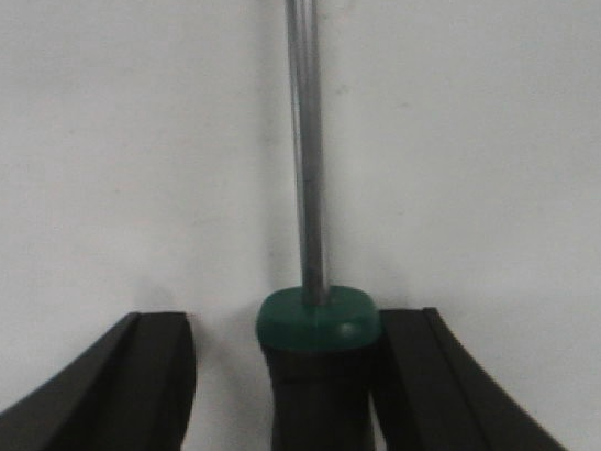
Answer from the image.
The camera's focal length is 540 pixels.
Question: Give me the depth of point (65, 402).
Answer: ~7.8cm.

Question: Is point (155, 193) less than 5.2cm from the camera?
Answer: No.

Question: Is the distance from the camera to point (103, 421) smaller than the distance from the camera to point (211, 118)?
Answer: Yes.

